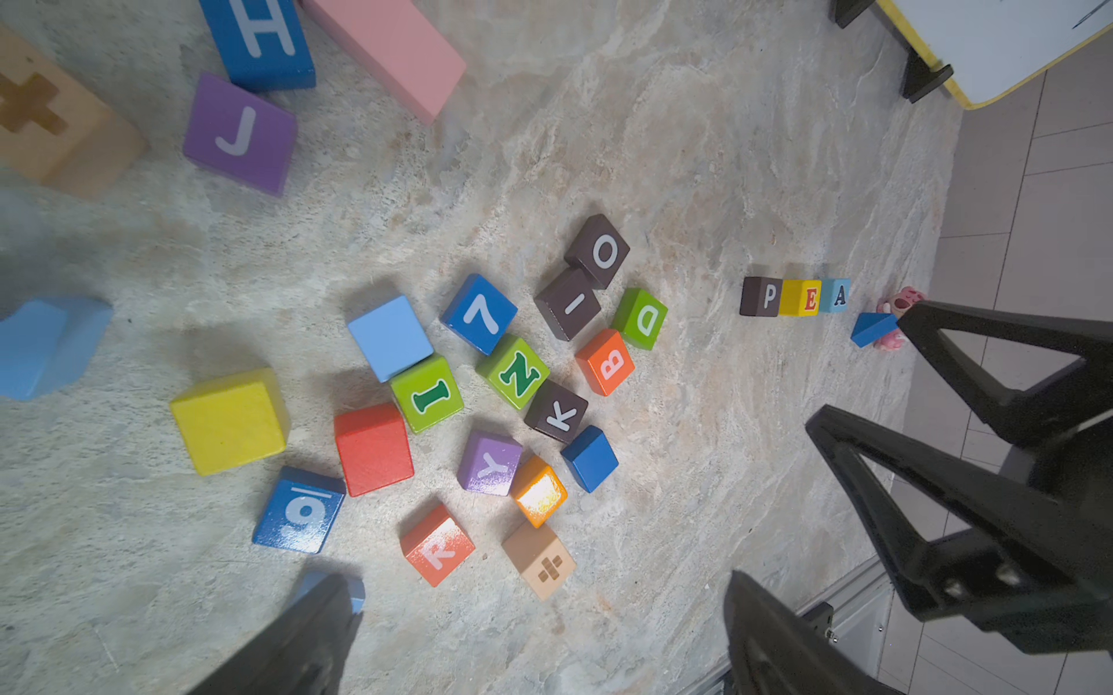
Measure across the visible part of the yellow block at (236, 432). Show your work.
Physical size ~ 3.2 cm
Edges: (219, 379), (246, 462)
Size in pixels = sqrt((246 - 219)**2 + (462 - 379)**2) = 87 px
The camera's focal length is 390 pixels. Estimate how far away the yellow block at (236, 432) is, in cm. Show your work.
Depth = focal length * physical size / size in pixels = 390 * 3.2 / 87 = 14.3 cm
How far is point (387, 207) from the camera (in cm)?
18.3
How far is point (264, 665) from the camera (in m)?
0.065
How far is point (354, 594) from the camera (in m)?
0.198
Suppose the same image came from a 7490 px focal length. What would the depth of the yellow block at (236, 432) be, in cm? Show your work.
Depth = focal length * physical size / size in pixels = 7490 * 3.2 / 87 = 275.5 cm
